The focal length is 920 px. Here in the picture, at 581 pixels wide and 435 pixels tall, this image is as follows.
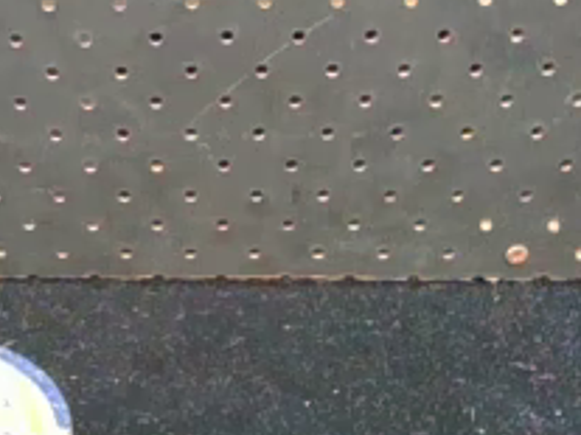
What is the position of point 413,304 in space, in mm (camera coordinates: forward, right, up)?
(374, 45, -33)

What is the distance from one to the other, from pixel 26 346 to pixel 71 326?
0.064ft

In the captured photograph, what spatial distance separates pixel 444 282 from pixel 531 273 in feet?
0.108

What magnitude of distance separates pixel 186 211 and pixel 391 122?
0.084 meters

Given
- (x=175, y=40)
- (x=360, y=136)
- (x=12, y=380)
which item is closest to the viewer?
(x=12, y=380)

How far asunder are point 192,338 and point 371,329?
0.067 meters

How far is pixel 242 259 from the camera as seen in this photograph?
37.4cm

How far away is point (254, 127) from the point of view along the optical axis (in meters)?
0.347

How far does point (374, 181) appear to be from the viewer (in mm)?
362

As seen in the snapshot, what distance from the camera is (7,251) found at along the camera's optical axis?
362mm

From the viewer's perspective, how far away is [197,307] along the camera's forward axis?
1.189ft

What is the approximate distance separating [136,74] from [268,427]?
0.436 feet

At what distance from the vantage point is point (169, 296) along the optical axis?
36.8 centimetres

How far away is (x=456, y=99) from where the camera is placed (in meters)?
0.350

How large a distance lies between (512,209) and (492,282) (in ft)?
0.107

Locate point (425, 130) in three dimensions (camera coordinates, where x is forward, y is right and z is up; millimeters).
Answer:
(354, 47, 32)

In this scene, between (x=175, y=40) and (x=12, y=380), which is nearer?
(x=12, y=380)

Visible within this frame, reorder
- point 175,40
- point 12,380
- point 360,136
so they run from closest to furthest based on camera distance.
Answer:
point 12,380
point 175,40
point 360,136

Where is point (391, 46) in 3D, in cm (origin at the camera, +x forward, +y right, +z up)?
(33.7, 3.4, 6.1)

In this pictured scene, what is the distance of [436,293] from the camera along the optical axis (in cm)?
38.0

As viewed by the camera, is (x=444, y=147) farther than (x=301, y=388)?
Yes

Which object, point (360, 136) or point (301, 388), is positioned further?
point (360, 136)

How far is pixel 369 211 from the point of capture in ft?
1.208
